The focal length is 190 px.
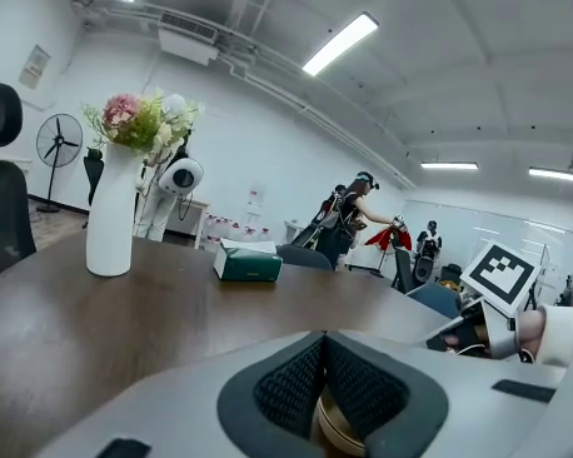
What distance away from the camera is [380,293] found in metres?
0.663

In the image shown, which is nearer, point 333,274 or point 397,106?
point 333,274

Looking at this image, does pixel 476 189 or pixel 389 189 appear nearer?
pixel 476 189

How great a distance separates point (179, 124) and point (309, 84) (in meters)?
3.594

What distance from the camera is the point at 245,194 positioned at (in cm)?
318.4

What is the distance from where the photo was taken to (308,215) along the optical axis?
3709 millimetres

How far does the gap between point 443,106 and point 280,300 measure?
4.145 metres

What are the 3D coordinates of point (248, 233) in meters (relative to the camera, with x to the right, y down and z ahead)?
(-0.605, 0.067, 3.019)

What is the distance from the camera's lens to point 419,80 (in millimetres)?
2144

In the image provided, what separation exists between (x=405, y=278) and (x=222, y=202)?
2.786 m

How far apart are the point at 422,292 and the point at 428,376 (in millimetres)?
1222

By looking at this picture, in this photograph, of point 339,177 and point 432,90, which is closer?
point 432,90

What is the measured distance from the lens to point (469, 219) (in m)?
3.033

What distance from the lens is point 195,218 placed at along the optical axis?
2986 mm

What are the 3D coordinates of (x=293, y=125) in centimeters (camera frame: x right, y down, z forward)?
(8.1, -191.4, 330.0)

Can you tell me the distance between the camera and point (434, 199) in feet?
12.771

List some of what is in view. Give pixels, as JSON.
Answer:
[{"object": "bowl", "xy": [338, 427]}]

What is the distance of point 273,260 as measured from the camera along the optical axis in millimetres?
501
